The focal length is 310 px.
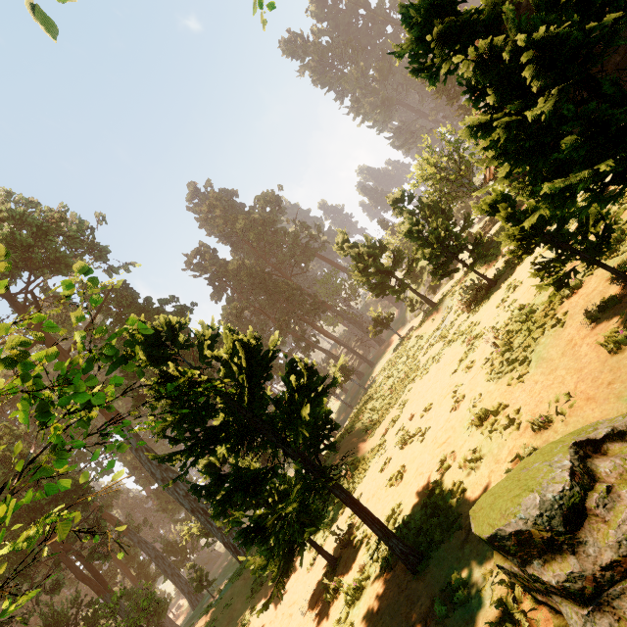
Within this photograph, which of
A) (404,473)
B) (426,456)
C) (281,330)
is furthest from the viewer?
(281,330)

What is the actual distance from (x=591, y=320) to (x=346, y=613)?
9344 millimetres

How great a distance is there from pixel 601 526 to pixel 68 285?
7.59 meters

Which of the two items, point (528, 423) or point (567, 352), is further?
point (567, 352)

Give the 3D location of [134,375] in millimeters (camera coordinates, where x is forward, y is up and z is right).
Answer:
(27547, -5466, -15710)

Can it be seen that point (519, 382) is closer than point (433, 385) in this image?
Yes

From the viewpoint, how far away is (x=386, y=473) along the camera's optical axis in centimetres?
1265

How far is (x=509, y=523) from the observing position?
3578 mm

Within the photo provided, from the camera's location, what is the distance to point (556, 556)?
11.0ft

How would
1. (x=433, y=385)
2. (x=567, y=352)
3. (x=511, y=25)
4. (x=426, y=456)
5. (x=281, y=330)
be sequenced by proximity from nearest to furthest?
1. (x=511, y=25)
2. (x=567, y=352)
3. (x=426, y=456)
4. (x=433, y=385)
5. (x=281, y=330)

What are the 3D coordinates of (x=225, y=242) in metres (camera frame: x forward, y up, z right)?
(58.09, 13.16, -16.25)

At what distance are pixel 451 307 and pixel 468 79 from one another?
71.9 feet

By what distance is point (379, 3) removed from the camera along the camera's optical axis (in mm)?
75750

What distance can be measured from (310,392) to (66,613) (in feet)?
108

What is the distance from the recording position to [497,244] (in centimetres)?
2247

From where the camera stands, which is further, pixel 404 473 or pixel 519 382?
pixel 404 473

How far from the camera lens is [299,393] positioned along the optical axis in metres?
6.74

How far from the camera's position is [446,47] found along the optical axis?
12.6 ft

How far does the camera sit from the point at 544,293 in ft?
35.0

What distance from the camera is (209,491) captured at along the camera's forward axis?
7055mm

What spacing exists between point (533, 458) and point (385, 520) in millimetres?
6199

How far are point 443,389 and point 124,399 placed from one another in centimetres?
6520

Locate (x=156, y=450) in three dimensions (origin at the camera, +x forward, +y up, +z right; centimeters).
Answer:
(6412, -2795, -3216)
